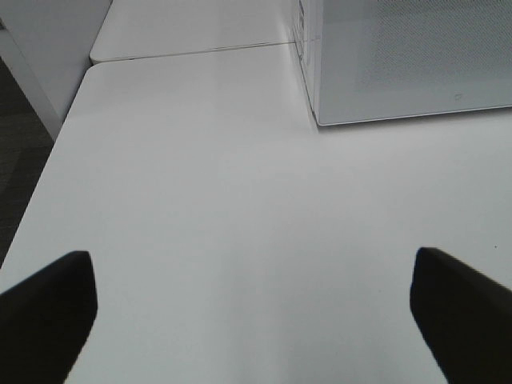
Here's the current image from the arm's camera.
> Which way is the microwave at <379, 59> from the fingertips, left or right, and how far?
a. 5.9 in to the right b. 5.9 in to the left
a
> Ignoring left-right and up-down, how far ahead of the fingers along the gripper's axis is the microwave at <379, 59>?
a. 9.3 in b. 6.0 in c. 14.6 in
c
